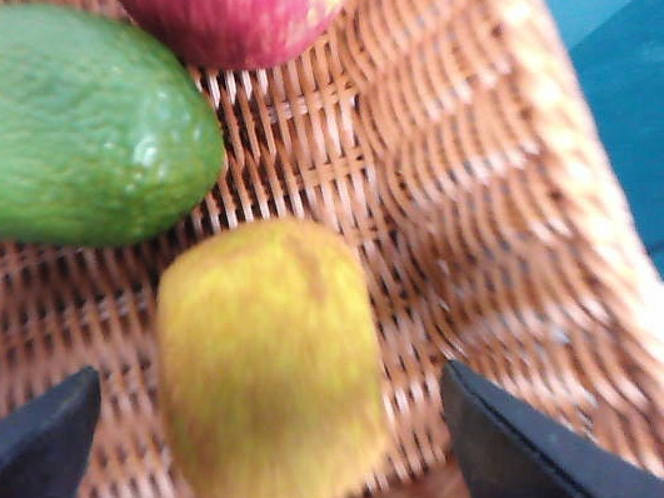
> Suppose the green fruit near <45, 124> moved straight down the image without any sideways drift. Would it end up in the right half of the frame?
no
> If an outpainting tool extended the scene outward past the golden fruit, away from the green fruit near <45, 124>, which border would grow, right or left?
right
